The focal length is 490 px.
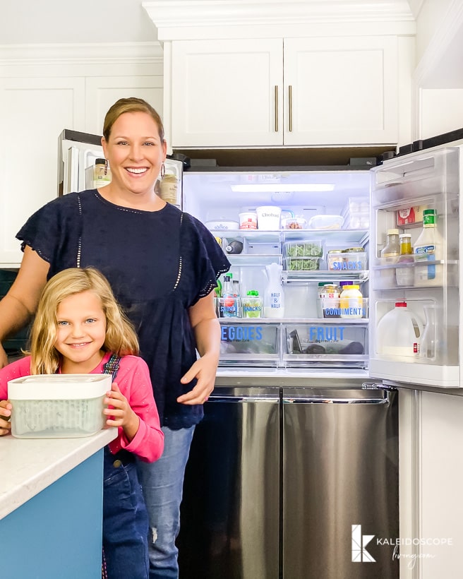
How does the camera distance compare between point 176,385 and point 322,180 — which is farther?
point 322,180

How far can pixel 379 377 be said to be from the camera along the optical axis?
6.07 ft

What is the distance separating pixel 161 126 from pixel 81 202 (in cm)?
32

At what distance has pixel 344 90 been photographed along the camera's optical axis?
79.9 inches

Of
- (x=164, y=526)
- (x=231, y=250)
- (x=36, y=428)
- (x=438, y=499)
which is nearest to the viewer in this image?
(x=36, y=428)

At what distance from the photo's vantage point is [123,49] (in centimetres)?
234

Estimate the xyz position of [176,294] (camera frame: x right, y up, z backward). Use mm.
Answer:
(-151, -13, -1361)

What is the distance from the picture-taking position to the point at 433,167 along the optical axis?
5.71 ft

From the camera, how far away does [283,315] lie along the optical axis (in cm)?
226

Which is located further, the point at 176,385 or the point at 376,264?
the point at 376,264

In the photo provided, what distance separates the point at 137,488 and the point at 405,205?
139 cm

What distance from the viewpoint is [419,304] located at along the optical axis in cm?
189

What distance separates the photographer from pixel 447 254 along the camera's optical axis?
1.71 meters

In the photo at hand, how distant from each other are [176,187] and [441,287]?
101 cm

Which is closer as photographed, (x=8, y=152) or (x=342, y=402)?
(x=342, y=402)

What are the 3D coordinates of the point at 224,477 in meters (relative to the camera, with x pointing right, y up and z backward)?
(-0.03, -0.73, -1.91)

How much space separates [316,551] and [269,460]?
0.38m

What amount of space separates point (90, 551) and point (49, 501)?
0.21 m

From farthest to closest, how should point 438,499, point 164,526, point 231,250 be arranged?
1. point 231,250
2. point 438,499
3. point 164,526

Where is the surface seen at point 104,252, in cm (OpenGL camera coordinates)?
(-34, 10, -132)

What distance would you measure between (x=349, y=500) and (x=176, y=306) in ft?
3.61

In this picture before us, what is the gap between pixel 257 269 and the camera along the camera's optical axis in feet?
7.62

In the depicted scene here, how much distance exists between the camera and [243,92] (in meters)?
2.05
